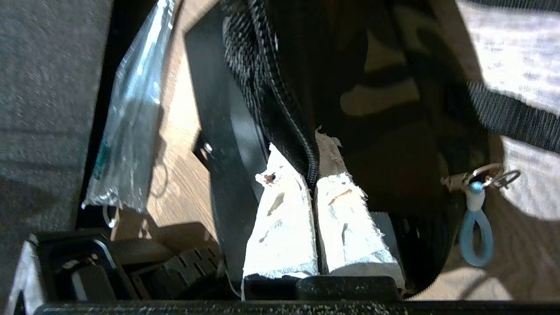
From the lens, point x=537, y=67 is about 237 millimetres away.
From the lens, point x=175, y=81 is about 617 millimetres away.
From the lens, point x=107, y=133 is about 650 millimetres away.
